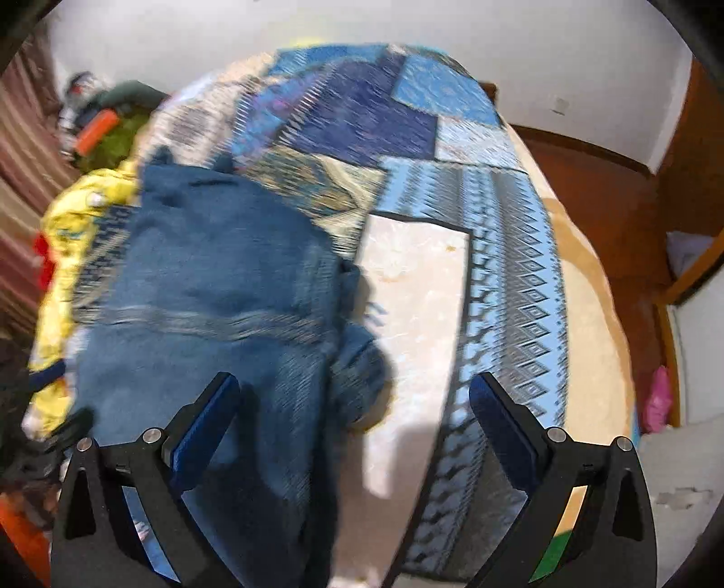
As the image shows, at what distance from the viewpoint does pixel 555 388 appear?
14.3 cm

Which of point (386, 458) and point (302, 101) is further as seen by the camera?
point (302, 101)

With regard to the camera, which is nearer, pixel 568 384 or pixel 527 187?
pixel 568 384

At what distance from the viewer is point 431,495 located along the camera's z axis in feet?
0.416

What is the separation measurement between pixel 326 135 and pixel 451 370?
330mm

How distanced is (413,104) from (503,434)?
46.1 cm

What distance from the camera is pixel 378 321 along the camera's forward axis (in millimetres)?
191

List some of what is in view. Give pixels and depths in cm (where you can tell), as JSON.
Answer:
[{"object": "pink bag", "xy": [659, 397]}, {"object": "jeans", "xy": [216, 279]}, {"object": "bedspread", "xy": [417, 295], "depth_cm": 19.7}]

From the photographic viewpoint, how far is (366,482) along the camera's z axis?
5.45 inches

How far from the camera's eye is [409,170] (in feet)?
0.984

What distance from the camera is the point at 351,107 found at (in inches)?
13.44

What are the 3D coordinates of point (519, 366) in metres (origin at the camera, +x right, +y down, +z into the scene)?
(0.108, 0.043, 0.155)

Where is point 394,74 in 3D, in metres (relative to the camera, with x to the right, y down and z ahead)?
(0.072, -0.390, 0.362)

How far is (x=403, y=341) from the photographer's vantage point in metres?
0.181

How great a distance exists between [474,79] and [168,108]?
66.3 cm

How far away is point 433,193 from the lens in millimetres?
267

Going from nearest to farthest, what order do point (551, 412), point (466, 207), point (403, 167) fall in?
point (551, 412) < point (466, 207) < point (403, 167)

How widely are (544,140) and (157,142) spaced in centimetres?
162.5
